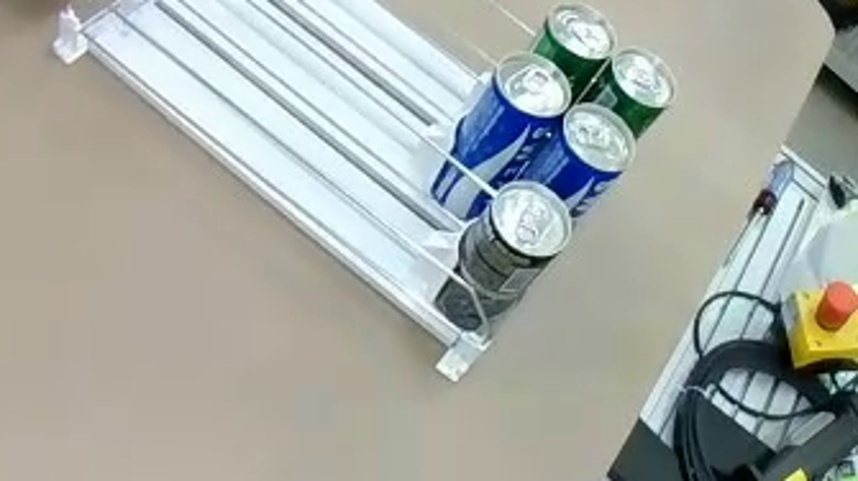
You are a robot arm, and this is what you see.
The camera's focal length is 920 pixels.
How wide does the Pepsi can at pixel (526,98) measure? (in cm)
4.9
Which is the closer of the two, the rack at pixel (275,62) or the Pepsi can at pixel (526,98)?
Pepsi can
